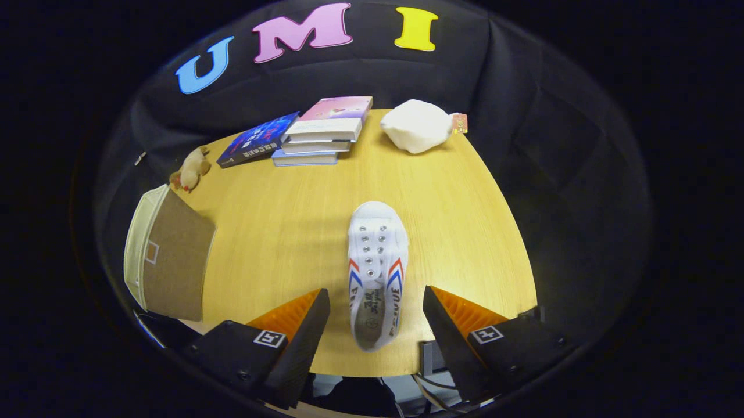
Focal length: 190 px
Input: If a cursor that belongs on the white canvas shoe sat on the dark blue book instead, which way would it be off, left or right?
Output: Left.
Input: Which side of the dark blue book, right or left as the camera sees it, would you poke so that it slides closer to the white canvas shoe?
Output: Left.
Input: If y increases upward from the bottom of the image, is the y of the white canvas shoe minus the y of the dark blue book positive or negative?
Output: Negative.
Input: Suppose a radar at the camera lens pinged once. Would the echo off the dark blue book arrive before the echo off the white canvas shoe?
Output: No.
